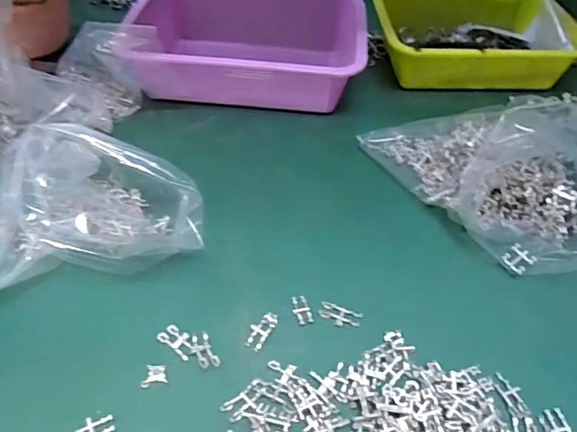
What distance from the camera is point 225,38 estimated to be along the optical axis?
0.722 meters

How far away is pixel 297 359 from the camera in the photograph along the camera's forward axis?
38.1 centimetres

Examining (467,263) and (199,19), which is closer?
(467,263)

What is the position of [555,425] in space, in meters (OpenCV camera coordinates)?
(0.195, 0.153, 0.351)

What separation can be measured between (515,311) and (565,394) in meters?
0.075

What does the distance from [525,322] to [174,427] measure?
0.297 m

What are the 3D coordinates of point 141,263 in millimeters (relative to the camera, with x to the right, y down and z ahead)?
(-129, 42, 421)

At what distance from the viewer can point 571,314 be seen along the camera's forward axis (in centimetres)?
41.6

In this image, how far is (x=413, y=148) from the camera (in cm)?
55.7

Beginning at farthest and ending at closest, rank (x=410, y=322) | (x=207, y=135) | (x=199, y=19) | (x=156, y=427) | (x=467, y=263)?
(x=199, y=19) → (x=207, y=135) → (x=467, y=263) → (x=410, y=322) → (x=156, y=427)

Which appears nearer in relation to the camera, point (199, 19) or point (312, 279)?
point (312, 279)

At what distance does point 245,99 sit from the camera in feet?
1.973

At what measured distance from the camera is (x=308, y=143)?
0.571 m

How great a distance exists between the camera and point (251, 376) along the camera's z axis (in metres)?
0.370

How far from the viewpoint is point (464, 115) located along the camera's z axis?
23.05 inches

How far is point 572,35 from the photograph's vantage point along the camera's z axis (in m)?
0.629

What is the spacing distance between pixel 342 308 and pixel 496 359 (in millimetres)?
128

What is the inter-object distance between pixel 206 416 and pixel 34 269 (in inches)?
7.82

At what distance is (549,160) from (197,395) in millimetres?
393

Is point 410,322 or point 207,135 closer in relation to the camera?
point 410,322

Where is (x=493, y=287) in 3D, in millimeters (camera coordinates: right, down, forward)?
(186, 65, 436)

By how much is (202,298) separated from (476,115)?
39.3 cm

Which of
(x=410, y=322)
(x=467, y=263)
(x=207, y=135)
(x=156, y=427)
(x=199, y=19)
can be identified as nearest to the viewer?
(x=156, y=427)
